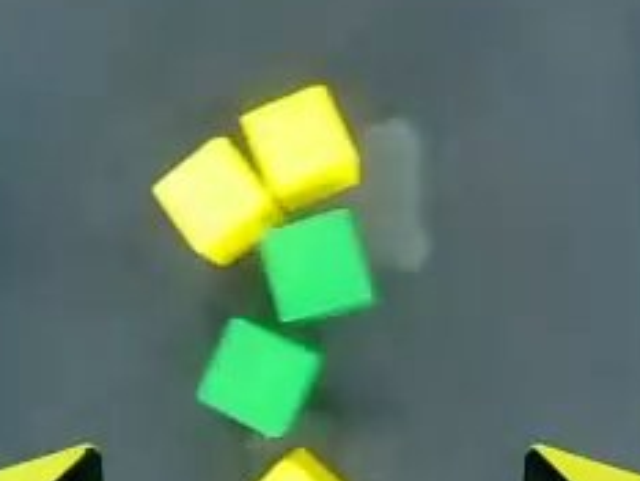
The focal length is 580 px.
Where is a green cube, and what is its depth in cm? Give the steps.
Position in the image: (320, 273)
Edge pixels: (270, 281), (363, 254)
Apparent size = √((363 - 270)² + (281 - 254)²) = 97 px
Actual size ≈ 3.0 cm
Depth = focal length · actual size / apparent size = 580 · 3.0 / 97 = 17.9 cm
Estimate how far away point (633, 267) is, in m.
0.20
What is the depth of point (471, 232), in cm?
20.6
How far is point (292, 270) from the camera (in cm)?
18.0
